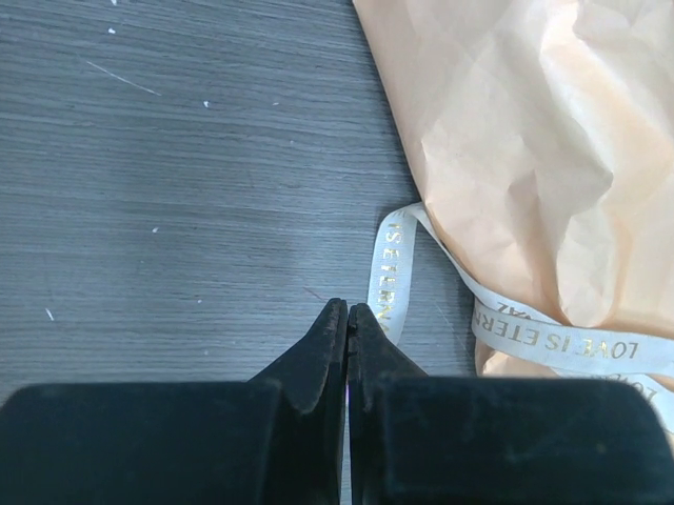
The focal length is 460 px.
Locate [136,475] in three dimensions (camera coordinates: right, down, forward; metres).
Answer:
(-0.013, 0.015, 0.030)

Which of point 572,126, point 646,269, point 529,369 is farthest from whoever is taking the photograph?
point 529,369

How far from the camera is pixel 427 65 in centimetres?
22.6

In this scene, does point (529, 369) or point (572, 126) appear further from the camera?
point (529, 369)

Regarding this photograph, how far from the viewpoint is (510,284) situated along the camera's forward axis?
0.818 feet

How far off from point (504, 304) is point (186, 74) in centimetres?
21.1

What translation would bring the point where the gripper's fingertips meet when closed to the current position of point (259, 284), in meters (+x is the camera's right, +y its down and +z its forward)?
(-0.047, 0.000, 0.113)

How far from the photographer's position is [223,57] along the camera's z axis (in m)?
0.243

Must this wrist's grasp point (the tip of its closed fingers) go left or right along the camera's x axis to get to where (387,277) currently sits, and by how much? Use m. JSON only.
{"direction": "right", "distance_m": 0.028}

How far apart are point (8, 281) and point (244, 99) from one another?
0.503 ft

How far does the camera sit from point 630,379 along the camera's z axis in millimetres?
247

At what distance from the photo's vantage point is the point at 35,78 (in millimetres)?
227

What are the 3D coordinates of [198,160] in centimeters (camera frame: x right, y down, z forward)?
(-7.4, -4.9, 24.7)

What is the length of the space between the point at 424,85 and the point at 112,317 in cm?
20.5

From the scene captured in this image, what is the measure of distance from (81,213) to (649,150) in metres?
0.282

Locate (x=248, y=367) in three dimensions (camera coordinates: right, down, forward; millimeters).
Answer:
(-52, 67, 267)

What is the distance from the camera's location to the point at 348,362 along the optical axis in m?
0.096

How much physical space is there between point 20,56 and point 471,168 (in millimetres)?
231

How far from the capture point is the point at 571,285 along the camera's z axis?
23.3cm

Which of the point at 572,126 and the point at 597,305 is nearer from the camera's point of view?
the point at 572,126

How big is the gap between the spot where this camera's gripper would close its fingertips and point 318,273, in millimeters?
120

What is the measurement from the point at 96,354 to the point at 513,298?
9.04 inches

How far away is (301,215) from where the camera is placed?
0.859 ft

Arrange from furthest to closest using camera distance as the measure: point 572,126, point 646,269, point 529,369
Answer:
point 529,369
point 646,269
point 572,126

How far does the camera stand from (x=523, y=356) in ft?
0.823

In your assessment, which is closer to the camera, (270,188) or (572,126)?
(572,126)

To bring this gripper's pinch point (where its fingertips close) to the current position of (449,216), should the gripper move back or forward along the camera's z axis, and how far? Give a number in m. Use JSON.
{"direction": "forward", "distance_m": 0.104}
